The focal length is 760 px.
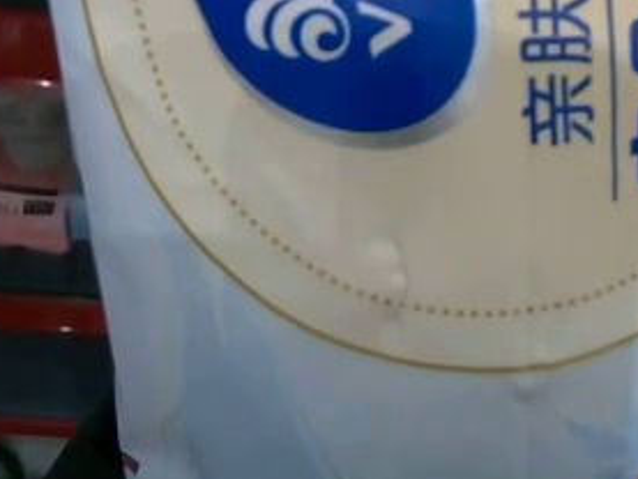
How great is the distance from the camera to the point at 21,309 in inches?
29.66

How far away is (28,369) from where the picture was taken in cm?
107.0

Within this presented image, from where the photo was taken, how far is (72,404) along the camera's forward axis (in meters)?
1.057

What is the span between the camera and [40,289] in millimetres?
743

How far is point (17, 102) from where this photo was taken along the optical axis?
2.522ft
